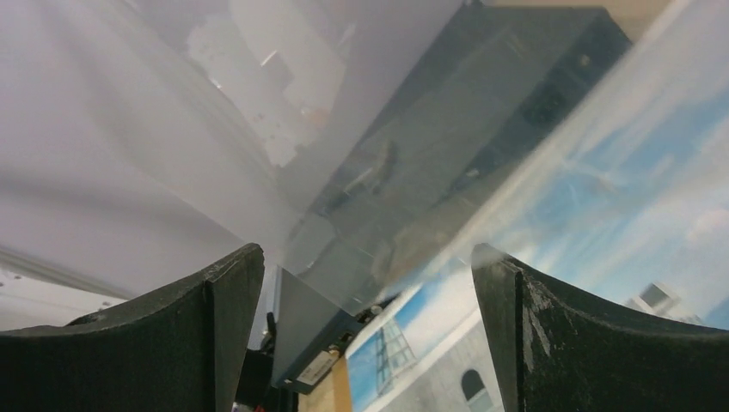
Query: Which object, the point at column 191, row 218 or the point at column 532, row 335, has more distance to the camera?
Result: point at column 191, row 218
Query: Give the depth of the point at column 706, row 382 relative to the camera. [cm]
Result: 5.0
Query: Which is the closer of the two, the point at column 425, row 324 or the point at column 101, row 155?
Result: point at column 425, row 324
